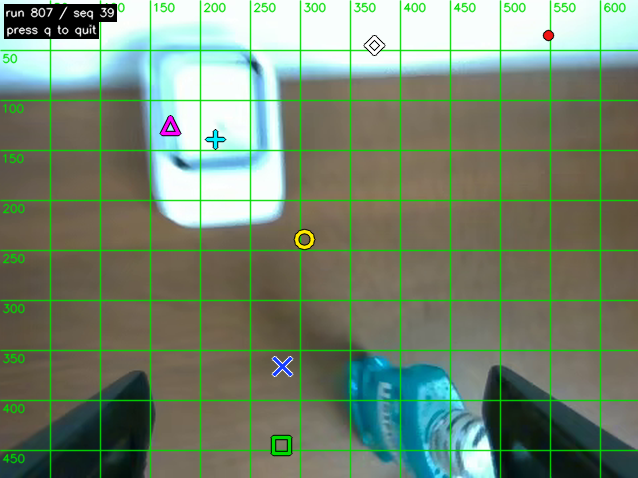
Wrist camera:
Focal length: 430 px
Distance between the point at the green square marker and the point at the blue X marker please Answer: 61 mm
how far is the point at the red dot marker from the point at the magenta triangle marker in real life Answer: 391 mm
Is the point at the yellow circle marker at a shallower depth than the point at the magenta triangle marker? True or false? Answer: false
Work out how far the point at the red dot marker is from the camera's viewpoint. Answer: 443 mm
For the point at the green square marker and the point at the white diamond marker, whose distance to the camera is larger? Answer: the point at the white diamond marker
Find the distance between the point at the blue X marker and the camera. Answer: 363 mm
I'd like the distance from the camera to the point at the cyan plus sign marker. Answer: 326 mm
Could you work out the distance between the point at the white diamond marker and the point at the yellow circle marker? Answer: 201 mm
